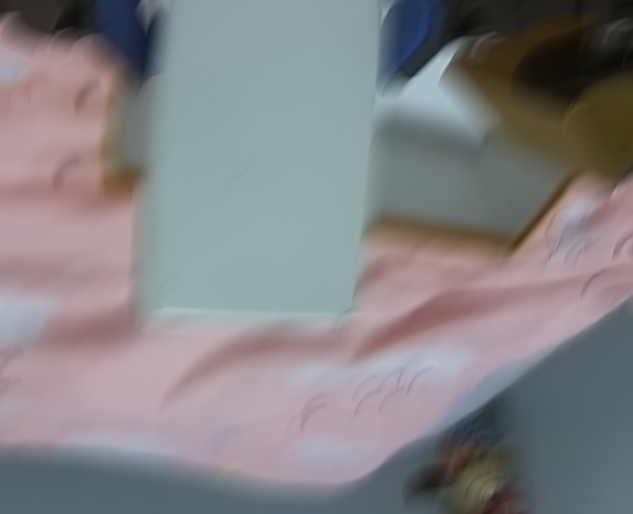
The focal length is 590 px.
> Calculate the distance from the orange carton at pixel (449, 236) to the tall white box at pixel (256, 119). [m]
0.328 meters.
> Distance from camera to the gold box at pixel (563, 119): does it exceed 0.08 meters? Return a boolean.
True
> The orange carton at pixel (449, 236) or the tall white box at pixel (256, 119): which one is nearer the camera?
The tall white box.
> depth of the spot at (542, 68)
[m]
0.177 meters.
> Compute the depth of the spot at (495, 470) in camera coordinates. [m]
2.004 meters.
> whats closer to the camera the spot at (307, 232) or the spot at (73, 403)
The spot at (307, 232).
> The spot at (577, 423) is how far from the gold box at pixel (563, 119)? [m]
1.930 meters.
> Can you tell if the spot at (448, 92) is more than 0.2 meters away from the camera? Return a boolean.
True
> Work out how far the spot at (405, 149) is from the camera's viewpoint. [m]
0.473 meters.
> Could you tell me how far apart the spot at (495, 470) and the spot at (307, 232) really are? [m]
2.129 meters.
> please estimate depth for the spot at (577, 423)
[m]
1.837 meters.
